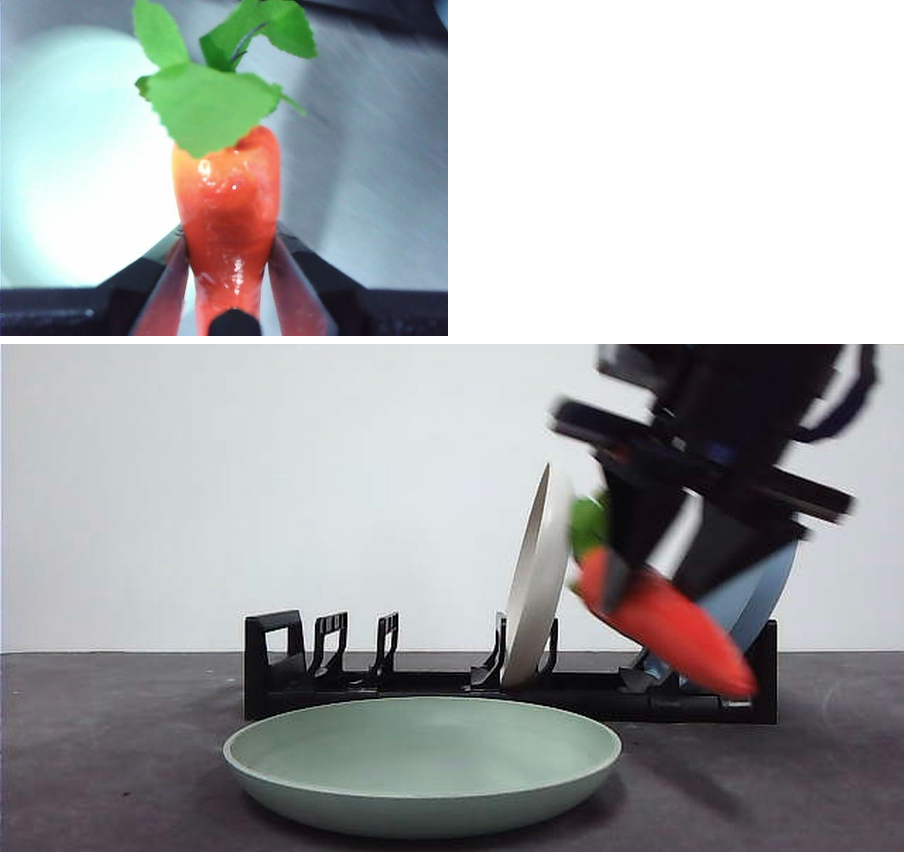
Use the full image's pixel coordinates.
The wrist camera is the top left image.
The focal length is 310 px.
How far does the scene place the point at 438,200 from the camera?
198mm

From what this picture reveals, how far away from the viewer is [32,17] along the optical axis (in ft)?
0.856

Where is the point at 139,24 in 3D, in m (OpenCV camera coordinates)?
(-0.033, -0.052, 0.116)

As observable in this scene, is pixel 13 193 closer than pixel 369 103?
No

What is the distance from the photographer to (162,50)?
4.19 inches

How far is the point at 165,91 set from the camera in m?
0.090

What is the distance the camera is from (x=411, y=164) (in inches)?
7.95

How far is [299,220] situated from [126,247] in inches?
5.01

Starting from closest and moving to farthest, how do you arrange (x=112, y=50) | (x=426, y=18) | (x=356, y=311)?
(x=356, y=311), (x=426, y=18), (x=112, y=50)

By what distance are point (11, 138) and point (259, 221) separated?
0.251 metres

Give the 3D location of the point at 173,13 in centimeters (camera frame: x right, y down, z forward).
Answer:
(-4.2, -11.5, 23.8)

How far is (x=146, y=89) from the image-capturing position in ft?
0.375

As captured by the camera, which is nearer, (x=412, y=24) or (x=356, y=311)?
(x=356, y=311)

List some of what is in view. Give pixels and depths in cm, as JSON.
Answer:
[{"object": "carrot", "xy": [227, 211], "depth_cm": 9.7}]

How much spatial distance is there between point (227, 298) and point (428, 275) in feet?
0.494

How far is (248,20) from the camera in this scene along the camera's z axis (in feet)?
0.330

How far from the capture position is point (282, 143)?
0.219 meters

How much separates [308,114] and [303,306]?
0.494 feet
